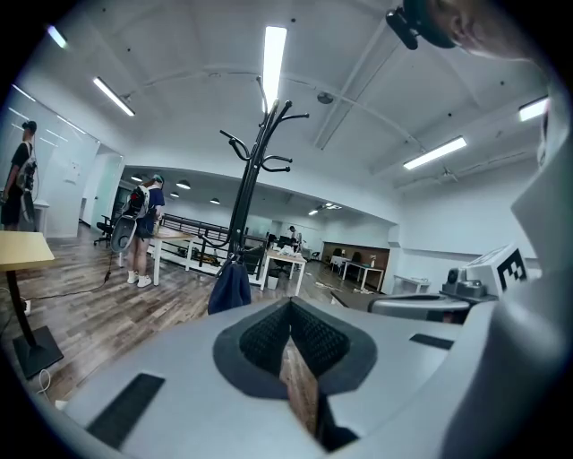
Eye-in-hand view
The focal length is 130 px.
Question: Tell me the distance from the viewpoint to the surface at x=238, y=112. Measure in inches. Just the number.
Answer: 89.4

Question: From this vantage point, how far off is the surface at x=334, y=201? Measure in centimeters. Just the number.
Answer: 281.8

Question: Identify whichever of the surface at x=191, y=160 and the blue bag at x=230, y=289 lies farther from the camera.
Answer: surface at x=191, y=160

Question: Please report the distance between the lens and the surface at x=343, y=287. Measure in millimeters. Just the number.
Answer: 3460

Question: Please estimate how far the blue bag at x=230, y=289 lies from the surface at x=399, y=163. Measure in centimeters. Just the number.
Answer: 378.5

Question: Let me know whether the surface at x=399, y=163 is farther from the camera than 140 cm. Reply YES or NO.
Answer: YES

